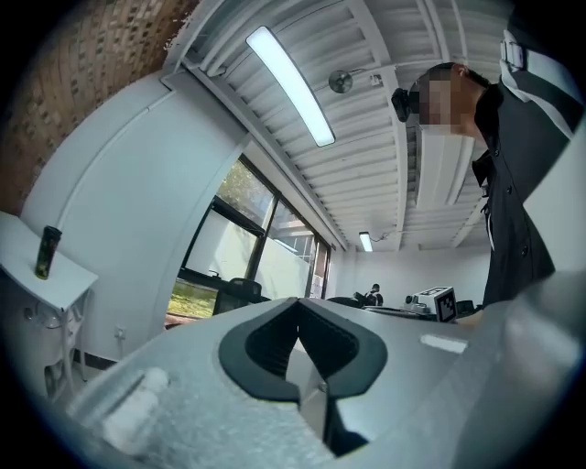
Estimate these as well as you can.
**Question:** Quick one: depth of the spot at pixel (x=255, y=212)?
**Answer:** ~6.2 feet

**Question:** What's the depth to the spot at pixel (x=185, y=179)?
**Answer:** ~3.0 feet

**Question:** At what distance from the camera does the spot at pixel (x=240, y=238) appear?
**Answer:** ~5.6 feet

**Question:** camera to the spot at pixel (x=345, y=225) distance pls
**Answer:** ~11.0 feet

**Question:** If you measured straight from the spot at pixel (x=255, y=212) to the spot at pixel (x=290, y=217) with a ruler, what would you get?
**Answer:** ~2.7 feet

